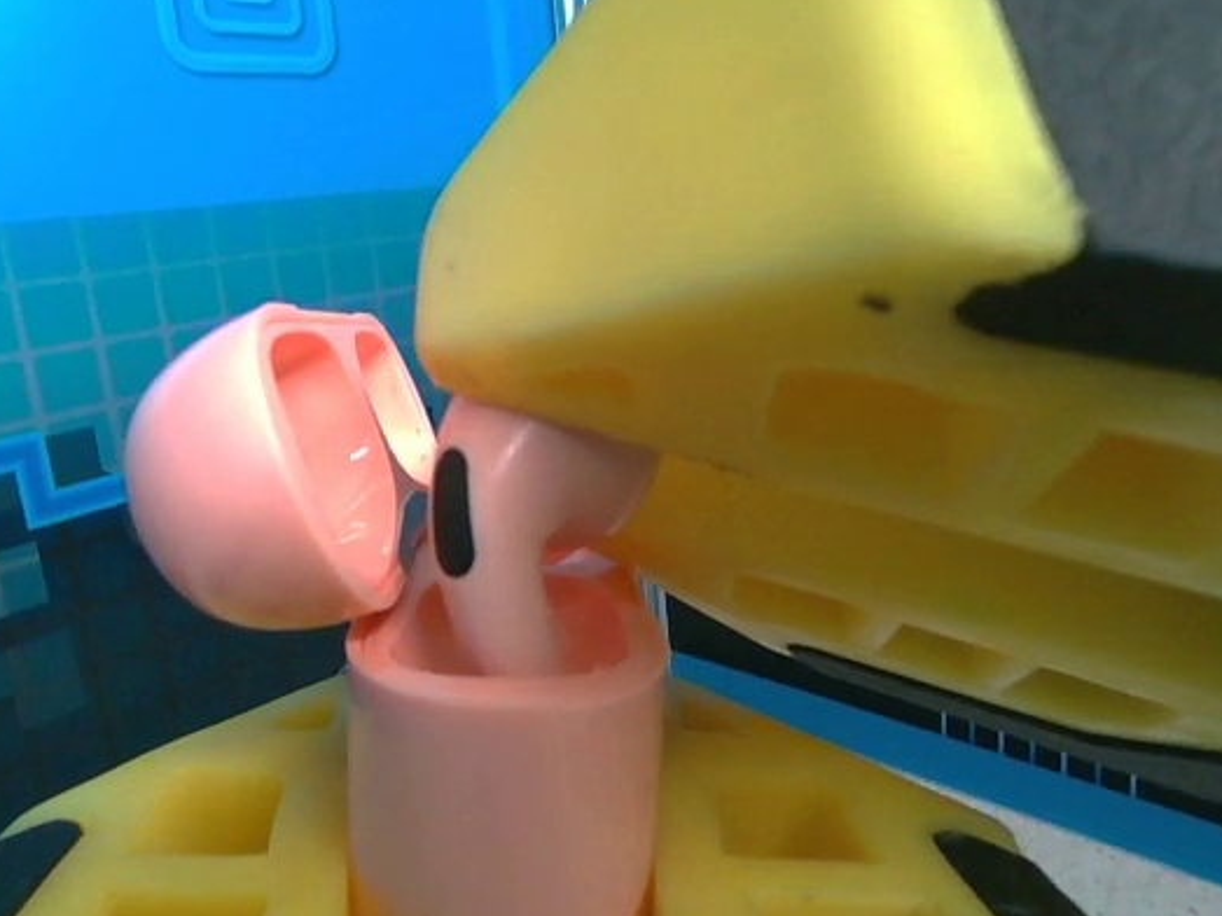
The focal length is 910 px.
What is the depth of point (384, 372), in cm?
9.5
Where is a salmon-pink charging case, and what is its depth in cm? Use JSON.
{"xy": [281, 442], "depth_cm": 5.9}
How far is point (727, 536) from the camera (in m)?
0.070
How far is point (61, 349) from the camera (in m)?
0.476
